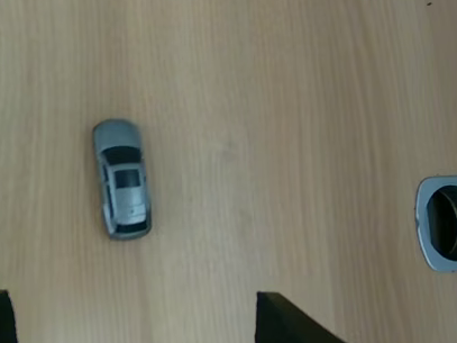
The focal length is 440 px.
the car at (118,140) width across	24 millimetres.
